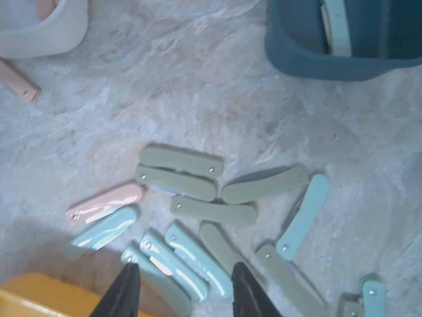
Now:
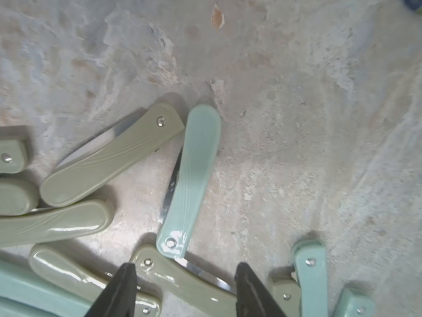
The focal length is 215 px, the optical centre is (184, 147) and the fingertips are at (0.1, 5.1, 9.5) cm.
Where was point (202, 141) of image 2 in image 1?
[316, 193]
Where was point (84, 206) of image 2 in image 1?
[244, 207]
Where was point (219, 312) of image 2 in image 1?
[304, 310]
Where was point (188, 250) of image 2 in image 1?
[292, 258]
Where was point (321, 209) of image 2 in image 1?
[382, 259]
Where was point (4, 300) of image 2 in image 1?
[172, 251]
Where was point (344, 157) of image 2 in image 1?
[398, 229]
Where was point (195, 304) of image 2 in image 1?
[289, 297]
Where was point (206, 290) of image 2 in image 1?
[299, 290]
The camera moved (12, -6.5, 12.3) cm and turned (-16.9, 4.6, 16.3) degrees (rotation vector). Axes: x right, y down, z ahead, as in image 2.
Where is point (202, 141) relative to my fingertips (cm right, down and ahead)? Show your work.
Match in image 1: (316, 193)
Lens distortion: small
With the camera's turn undone = (316, 193) rotated by (16.9, -4.6, -16.3) degrees = (292, 94)
Parallax in x = 292 − 202 = 90 px
Pixels from centre = 292 − 184 = 108 px
Depth = (focal length × move right − pixels from centre × move ahead) / parallax = (215 × 12 − 108 × 12.3) / 90 = (2580 − 1328.4) / 90 = 1251.6 / 90 = 13.9 cm
Right of the camera = (x − centre x) × depth / focal length = (202 − 184) × 13.9 / 215 = 1.2 cm
Down from the camera = (y − centre y) × depth / focal length = (141 − 147) × 13.9 / 215 = -0.4 cm
Offset = (right, down, depth) − fingertips = (1.2, -0.4, 13.9) − (0.1, 5.1, 9.5) = (1.1, -5.5, 4.4) cm
Is that point where the fingertips would close? no
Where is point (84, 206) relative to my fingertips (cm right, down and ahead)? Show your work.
Match in image 1: (244, 207)
Lens distortion: small
With the camera's turn undone = (244, 207) rotated by (16.9, -4.6, -16.3) degrees = (229, 127)
Parallax in x = 229 − 84 = 145 px
Pixels from centre = 229 − 184 = 45 px
Depth = (focal length × move right − pixels from centre × move ahead) / parallax = (215 × 12 − 45 × 12.3) / 145 = (2580 − 553.5) / 145 = 2026.5 / 145 = 14.0 cm
Right of the camera ≈ -6.5 cm
Down from the camera ≈ 3.5 cm
Offset = (right, down, depth) − fingertips = (-6.5, 3.5, 14.0) − (0.1, 5.1, 9.5) = (-6.6, -1.6, 4.5) cm
Is that point where the fingertips would close? no
